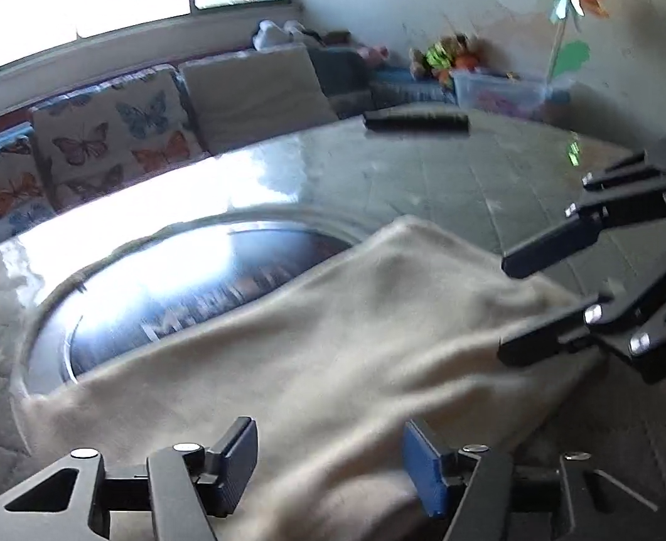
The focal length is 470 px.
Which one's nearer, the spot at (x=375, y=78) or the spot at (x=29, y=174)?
spot at (x=29, y=174)
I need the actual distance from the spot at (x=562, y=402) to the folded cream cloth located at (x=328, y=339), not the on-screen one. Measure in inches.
4.9
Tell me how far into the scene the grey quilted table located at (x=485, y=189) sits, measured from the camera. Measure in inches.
17.6
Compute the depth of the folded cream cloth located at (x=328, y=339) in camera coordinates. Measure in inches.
9.4
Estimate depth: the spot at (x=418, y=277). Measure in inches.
10.7
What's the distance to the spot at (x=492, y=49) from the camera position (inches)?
70.3
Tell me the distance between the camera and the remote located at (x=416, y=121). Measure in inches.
26.7
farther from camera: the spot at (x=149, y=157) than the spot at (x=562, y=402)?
yep
